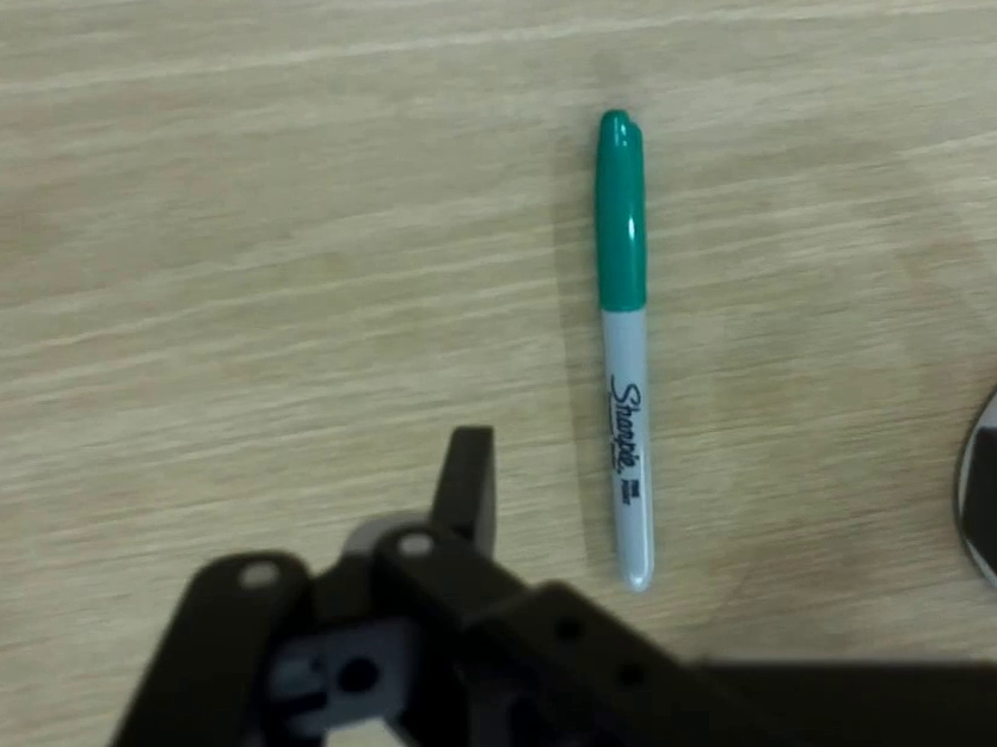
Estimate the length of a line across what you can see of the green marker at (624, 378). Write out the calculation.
True span: about 13.6 cm
Endpoints: (616, 110), (631, 587)
Span in the image = sqrt((631 - 616)^2 + (587 - 110)^2) = 477 px
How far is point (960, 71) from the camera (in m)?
0.235
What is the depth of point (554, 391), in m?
0.249
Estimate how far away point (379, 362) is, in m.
0.241
